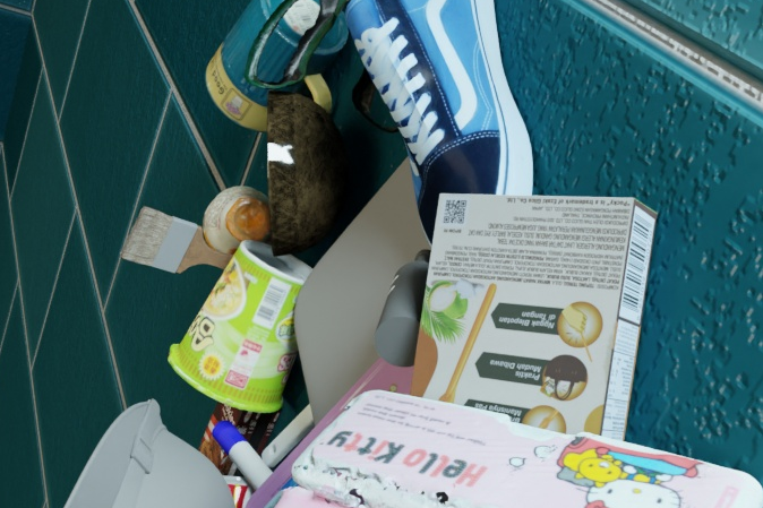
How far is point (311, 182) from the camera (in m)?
0.741
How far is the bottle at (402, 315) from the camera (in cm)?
58.4
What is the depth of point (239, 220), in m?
0.830
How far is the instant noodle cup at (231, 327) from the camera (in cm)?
80.5
